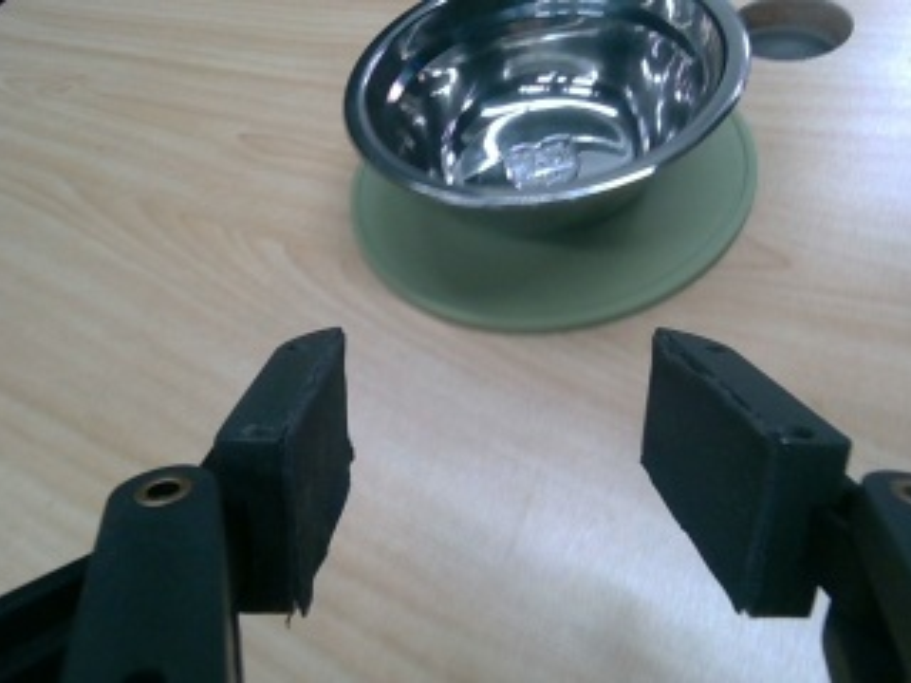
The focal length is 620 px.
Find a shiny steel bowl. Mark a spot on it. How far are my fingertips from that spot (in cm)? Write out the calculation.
Where the fingertips would meet: pixel (492, 377), depth ~ 11.2 cm
Shiny steel bowl: pixel (525, 103), depth ~ 26.1 cm
Ahead = object depth - fingertip depth = 26.1 - 11.2 = 14.9 cm
Right of the fingertips ~ 2.6 cm
Down from the fingertips ~ -10.7 cm
Straight-line distance = sqrt(ahead**2 + right**2 + down**2) = sqrt(14.9**2 + 2.6**2 + (-10.7)**2) = 18.5 cm
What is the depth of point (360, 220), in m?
0.26
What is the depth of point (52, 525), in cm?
21.2
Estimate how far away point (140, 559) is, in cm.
5.7
